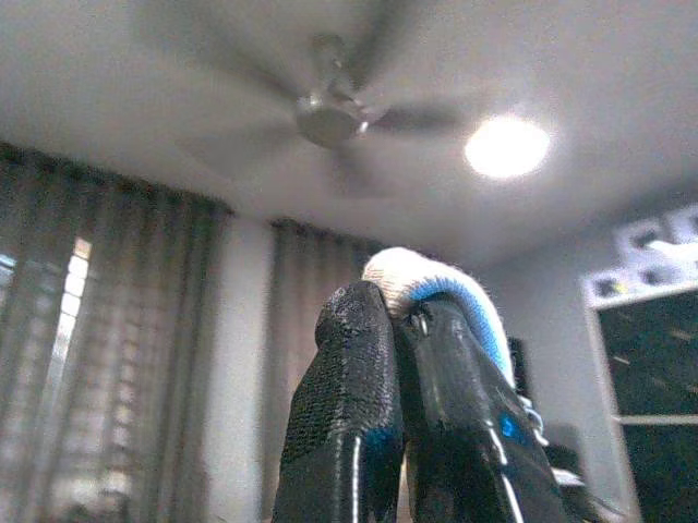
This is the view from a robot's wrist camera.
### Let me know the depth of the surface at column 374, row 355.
6.6 centimeters

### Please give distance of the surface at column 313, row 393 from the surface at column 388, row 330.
1.7 centimeters

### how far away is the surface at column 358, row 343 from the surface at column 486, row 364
2.0 centimeters

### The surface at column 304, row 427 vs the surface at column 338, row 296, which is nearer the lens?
the surface at column 304, row 427

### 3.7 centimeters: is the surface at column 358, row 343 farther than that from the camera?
yes

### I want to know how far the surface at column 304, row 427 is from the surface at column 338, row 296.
2.8 centimeters

